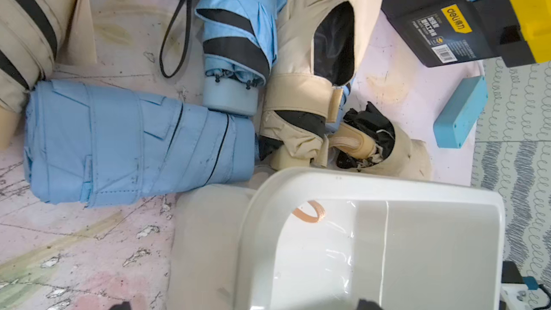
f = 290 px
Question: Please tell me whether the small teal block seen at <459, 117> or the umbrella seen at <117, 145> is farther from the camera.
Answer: the small teal block

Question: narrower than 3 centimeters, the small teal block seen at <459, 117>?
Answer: no

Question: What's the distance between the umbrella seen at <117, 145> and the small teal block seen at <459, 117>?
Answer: 53.7 centimeters

